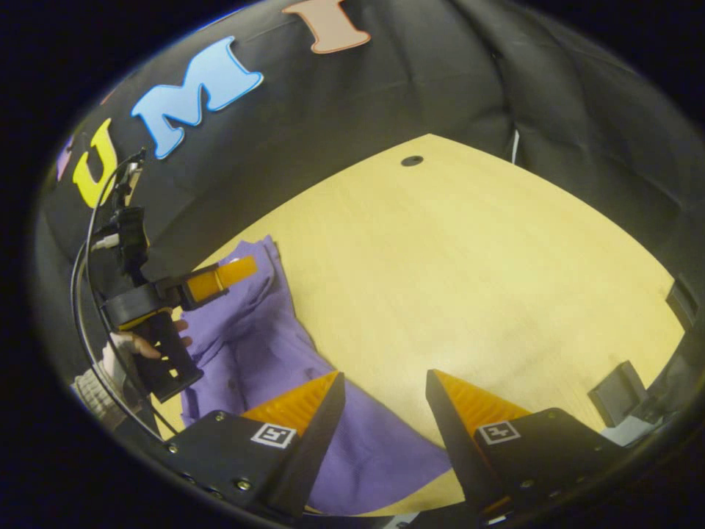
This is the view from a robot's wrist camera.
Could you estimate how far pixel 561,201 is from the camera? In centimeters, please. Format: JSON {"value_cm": 24.2}
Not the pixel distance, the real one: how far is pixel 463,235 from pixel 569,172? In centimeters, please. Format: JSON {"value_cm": 41.9}
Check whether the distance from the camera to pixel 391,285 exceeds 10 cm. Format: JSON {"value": true}
